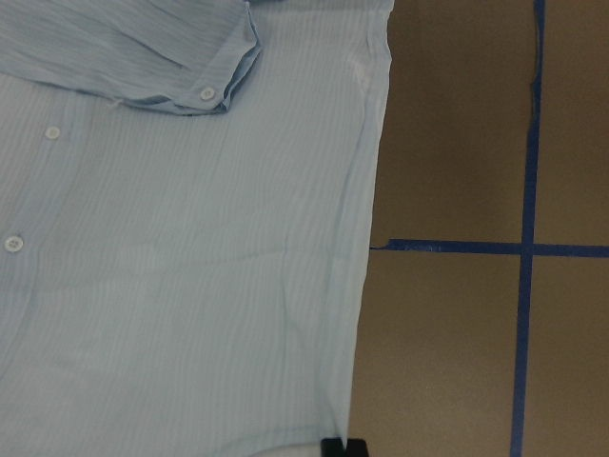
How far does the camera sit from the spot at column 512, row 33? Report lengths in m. 0.374 m, roughly.
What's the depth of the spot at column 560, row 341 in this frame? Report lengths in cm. Somewhere near 36.8 cm.
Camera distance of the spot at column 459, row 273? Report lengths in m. 0.377 m, roughly.
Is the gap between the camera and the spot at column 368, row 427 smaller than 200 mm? No
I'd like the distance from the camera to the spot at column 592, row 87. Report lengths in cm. Roughly 37.0 cm.
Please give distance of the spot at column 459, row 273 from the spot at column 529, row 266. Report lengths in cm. The distance is about 5.9 cm.
